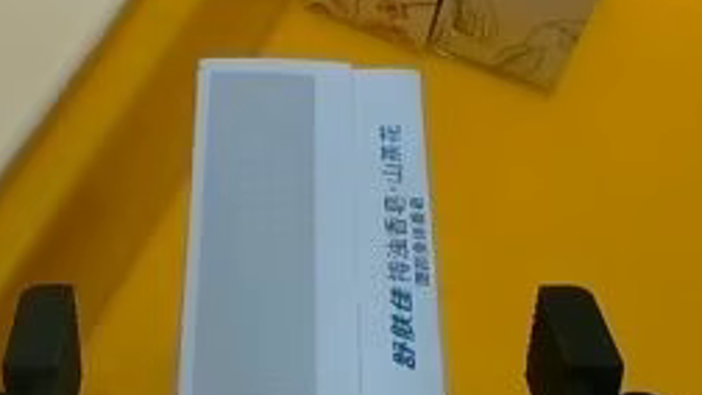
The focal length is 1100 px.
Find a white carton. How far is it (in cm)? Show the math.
Position in the image: (307, 393)
Endpoints: (185, 303), (435, 303)
Span in the image = 435 - 185 = 250 px
Real span ~ 3.3 cm
Distance = focal length * real span / span in the image = 1100 * 3.3 / 250 = 14.5 cm
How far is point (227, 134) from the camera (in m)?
0.16
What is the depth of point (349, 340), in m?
0.14
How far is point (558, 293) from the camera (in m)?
0.17
